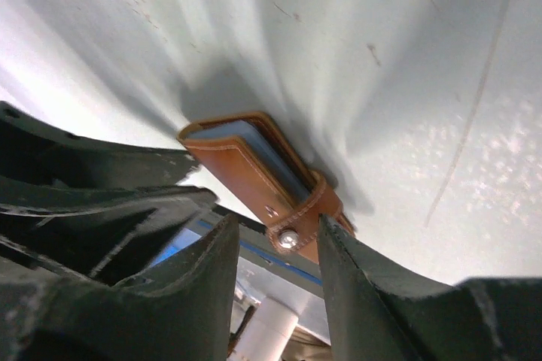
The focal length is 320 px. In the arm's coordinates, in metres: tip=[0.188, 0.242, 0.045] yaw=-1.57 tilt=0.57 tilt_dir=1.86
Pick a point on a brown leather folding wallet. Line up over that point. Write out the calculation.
Brown leather folding wallet: pixel (237, 143)
Where the gripper would land: (288, 202)
Error right in the image ≈ -0.027 m
Error up in the image ≈ 0.027 m
Image right, in the arm's axes = (cos(yaw), sin(yaw)) = (cos(-1.57), sin(-1.57)) = (0.001, -1.000)
Image up, in the arm's axes = (-sin(yaw), cos(yaw)) = (1.000, 0.001)
Move = error right · image right + error up · image up = -0.027 · (0.001, -1.000) + 0.027 · (1.000, 0.001) = (0.027, 0.027) m
New position = tip + move = (0.188, 0.242) + (0.027, 0.027) = (0.215, 0.269) m
Length of the move = √(0.027² + 0.027²) = 0.038 m
Lined up to begin with (within 0.02 m)? 0.038 ≥ 0.02, so no
